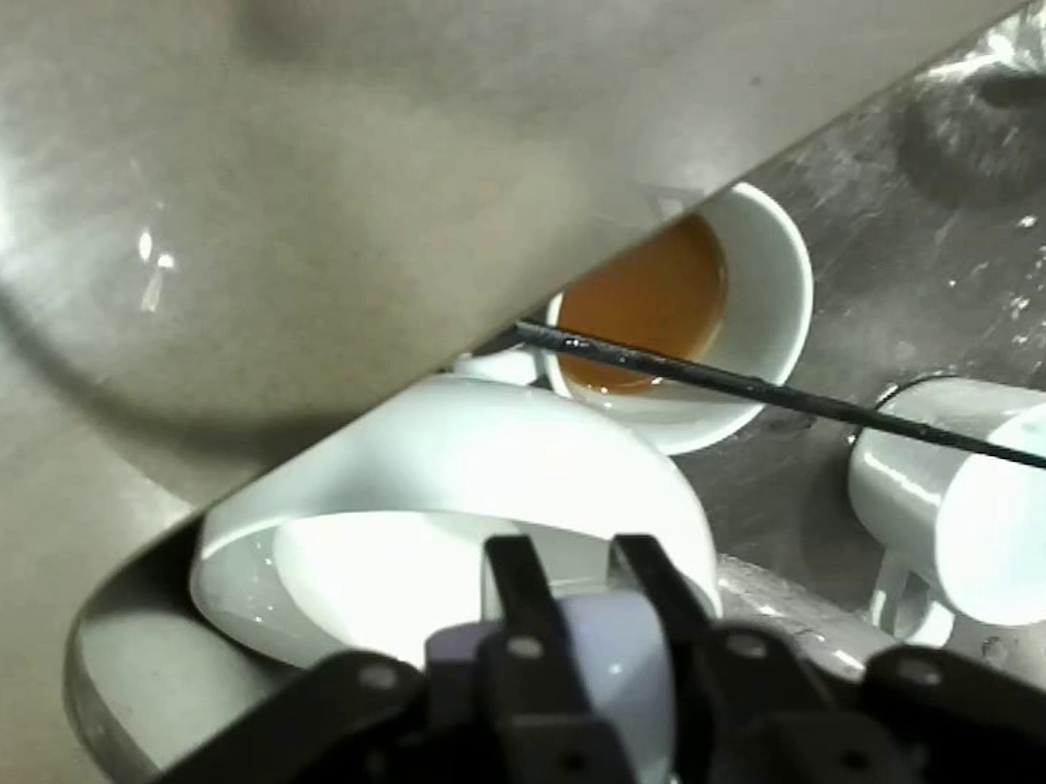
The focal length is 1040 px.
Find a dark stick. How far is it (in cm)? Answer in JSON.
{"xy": [560, 341], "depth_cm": 30.7}
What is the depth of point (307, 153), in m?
0.173
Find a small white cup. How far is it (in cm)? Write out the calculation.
Location: (1005, 534)
Endpoints: (985, 381), (1021, 625)
Apparent size = sqrt((1021 - 985)^2 + (625 - 381)^2) = 247 px
Physical size: about 9.3 cm
Distance from the camera = focal length * physical size / apparent size = 1040 * 9.3 / 247 = 39.2 cm
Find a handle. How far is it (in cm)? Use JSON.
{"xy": [905, 609], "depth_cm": 41.0}
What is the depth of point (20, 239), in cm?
17.0
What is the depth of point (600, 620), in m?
0.139
